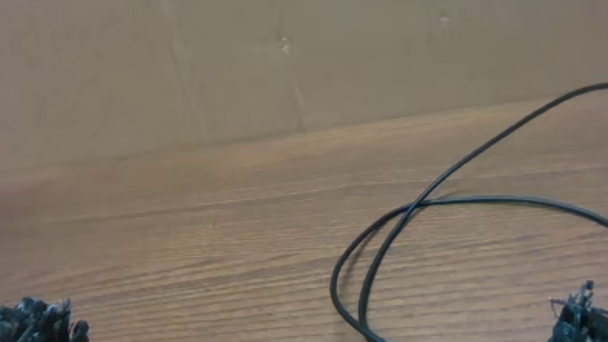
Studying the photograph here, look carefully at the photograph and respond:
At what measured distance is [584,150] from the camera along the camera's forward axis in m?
0.463

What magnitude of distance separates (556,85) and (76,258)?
56.2cm

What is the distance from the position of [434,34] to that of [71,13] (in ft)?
1.528

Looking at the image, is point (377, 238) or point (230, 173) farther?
point (230, 173)

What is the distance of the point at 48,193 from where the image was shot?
27.13 inches

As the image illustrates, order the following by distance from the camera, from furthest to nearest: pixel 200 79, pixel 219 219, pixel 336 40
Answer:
pixel 200 79 > pixel 336 40 > pixel 219 219

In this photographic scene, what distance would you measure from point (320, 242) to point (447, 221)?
10.9 centimetres

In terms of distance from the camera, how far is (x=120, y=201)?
61.3 centimetres

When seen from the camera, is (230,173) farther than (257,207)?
Yes

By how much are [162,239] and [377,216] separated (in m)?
0.219

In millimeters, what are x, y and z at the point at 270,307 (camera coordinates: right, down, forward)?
(-25, 103, 386)

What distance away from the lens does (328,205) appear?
48.9 centimetres

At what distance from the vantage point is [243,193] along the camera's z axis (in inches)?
21.76

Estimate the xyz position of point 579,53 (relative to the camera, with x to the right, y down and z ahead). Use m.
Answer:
(0.310, -0.132, 0.548)

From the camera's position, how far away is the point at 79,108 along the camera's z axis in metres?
0.718

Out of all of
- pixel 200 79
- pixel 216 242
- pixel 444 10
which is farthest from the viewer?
pixel 200 79

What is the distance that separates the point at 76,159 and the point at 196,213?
1.077 feet

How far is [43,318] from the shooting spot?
8.8 centimetres

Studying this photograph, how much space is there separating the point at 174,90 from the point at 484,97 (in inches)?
15.75

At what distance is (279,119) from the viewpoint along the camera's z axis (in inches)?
26.16

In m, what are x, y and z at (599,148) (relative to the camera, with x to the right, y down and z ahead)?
(0.276, -0.021, 0.459)

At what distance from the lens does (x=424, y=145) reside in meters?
0.548

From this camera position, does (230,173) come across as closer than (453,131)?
No
